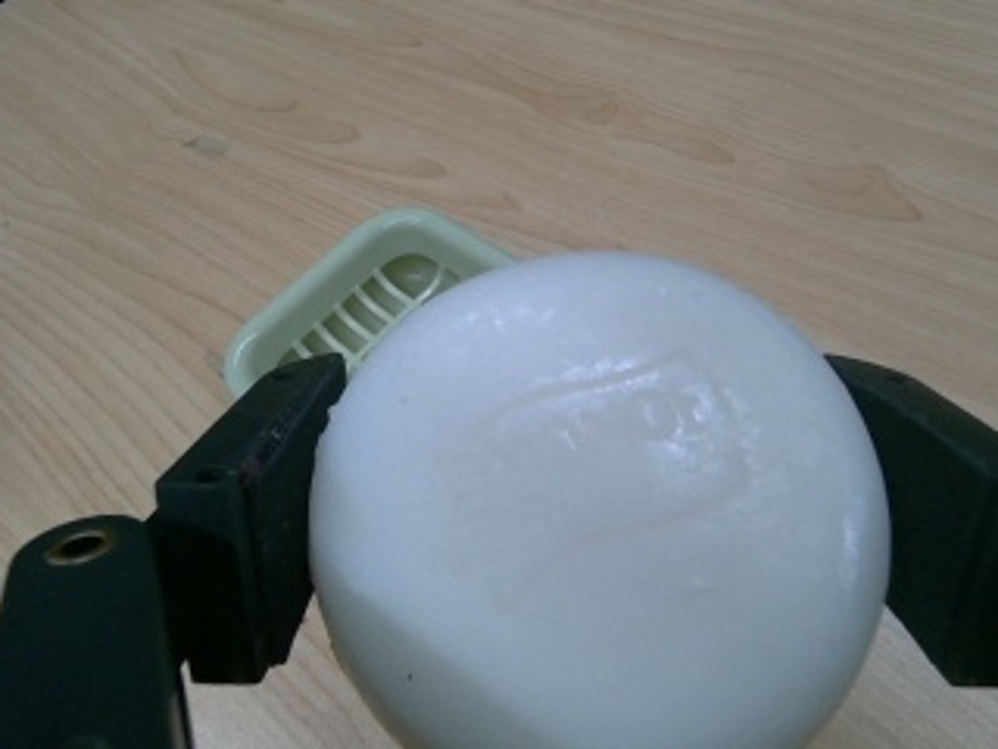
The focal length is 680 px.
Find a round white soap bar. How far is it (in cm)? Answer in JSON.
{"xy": [600, 528], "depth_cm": 7.0}
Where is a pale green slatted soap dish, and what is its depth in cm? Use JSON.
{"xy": [410, 254], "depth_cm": 22.3}
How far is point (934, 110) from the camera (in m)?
0.25
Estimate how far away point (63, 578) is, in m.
0.06
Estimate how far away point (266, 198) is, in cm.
28.1
